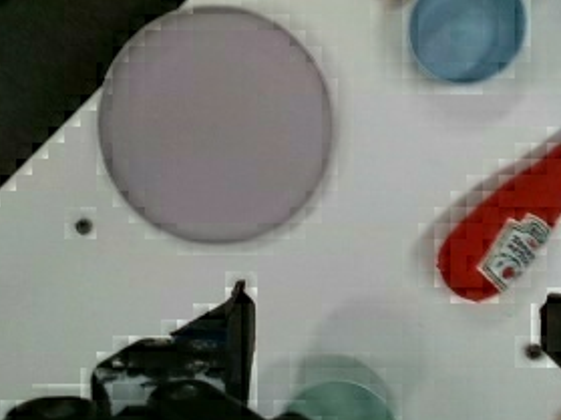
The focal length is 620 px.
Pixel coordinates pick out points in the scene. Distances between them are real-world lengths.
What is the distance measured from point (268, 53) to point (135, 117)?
13.1cm

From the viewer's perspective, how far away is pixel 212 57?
548 millimetres

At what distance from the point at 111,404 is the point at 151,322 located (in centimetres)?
49.0

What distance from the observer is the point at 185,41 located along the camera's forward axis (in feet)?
1.790

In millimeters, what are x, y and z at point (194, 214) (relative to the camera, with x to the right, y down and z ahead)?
(-78, 4, 557)

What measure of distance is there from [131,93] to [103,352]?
9.49 inches

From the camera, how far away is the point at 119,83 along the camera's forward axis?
0.545 meters

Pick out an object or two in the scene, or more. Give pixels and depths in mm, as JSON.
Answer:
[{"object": "Ketchup", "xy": [521, 228], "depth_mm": 523}]

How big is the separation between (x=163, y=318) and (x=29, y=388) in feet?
0.455

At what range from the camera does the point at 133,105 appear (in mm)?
545

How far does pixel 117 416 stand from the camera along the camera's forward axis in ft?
0.341

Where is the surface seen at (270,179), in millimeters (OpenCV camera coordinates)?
(-9, -27, 557)

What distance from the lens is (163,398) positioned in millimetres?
101

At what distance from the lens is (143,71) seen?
54.5cm

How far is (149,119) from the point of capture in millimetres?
548
